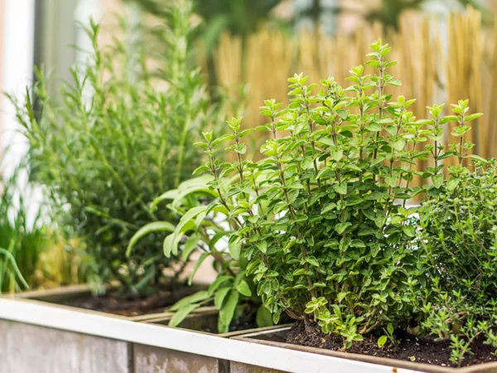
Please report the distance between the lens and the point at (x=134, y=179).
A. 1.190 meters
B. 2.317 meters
A. 1.190 meters

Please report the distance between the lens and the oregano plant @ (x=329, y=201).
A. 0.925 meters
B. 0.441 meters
A. 0.925 meters

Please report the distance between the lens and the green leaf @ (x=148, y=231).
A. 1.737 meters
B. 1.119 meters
B. 1.119 meters

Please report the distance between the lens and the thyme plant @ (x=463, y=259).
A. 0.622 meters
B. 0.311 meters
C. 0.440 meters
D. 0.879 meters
D. 0.879 meters

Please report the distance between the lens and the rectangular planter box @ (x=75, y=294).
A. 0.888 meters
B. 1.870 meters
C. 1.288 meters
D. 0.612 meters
C. 1.288 meters

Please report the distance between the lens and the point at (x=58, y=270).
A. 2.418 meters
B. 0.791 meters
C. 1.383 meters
C. 1.383 meters

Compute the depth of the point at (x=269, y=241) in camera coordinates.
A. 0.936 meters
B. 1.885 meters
A. 0.936 meters

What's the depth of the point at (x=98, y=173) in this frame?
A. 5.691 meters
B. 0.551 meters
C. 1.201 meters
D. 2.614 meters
C. 1.201 meters

